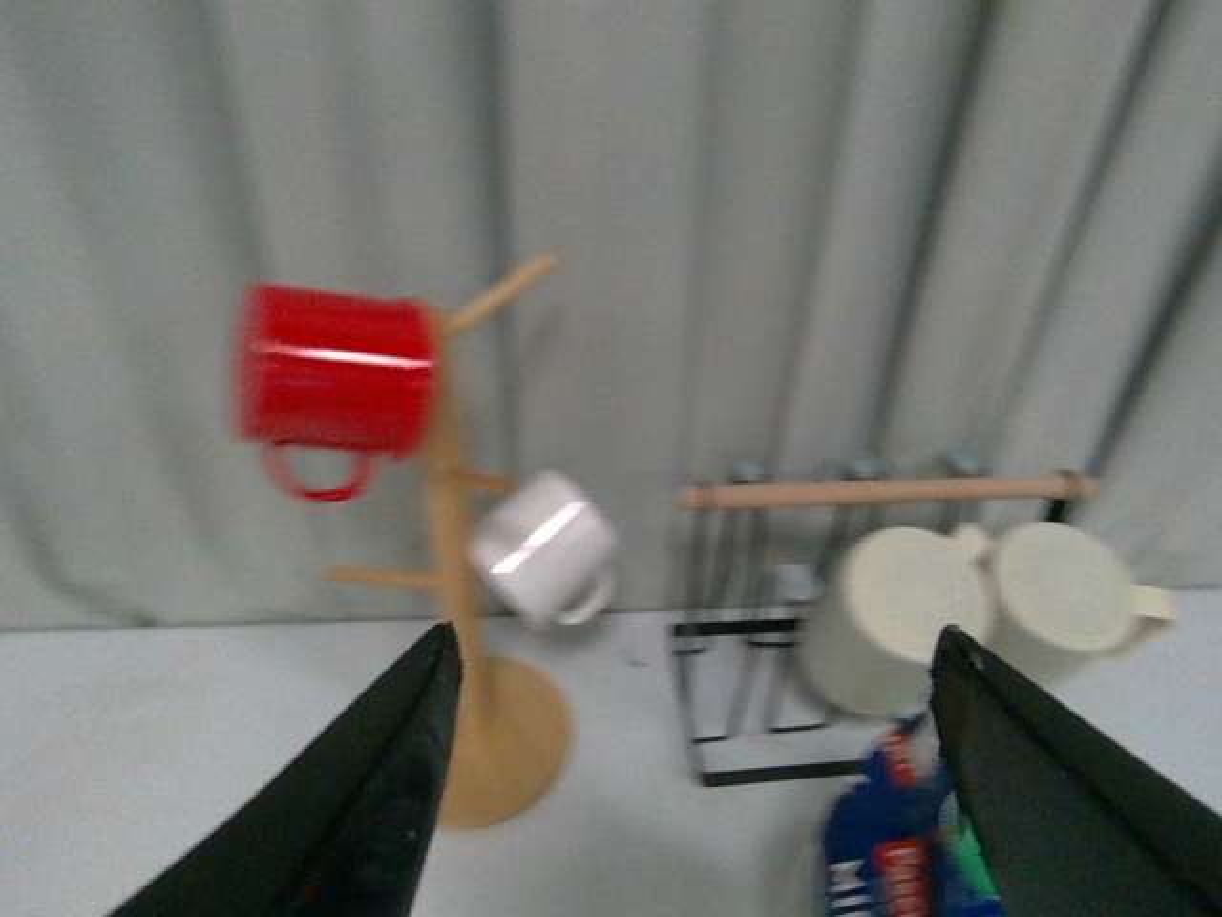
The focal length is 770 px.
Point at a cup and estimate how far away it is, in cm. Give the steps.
Position in the image: (541, 549)
Edge pixels: (504, 602), (597, 509)
Size in pixels = √((597 - 504)² + (602 - 509)²) = 132 px
Actual size ≈ 7.1 cm
Distance = focal length · actual size / size in pixels = 770 · 7.1 / 132 = 41.4 cm
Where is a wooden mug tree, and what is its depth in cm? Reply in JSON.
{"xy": [516, 726], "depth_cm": 48.6}
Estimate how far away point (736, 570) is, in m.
0.537
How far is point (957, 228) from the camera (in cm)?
41.1
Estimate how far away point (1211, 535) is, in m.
0.575
